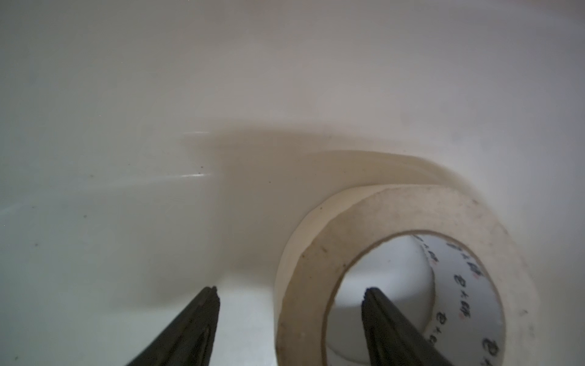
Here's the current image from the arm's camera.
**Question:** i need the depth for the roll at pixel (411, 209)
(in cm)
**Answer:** It's 8.6 centimetres away.

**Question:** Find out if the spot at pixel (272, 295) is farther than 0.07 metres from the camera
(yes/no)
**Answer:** yes

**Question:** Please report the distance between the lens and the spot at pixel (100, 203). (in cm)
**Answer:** The depth is 10.0 centimetres.

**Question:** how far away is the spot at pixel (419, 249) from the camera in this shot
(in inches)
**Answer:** 4.8 inches or so.

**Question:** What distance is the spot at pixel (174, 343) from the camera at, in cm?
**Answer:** About 6.3 centimetres.

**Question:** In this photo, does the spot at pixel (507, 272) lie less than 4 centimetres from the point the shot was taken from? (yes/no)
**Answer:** no

